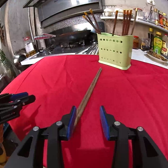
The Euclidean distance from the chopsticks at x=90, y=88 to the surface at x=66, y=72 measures 153 mm.
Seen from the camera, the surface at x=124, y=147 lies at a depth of 41 mm.
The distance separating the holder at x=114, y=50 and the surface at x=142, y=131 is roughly 280 mm.
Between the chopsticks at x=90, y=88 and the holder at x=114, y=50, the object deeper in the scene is the holder.
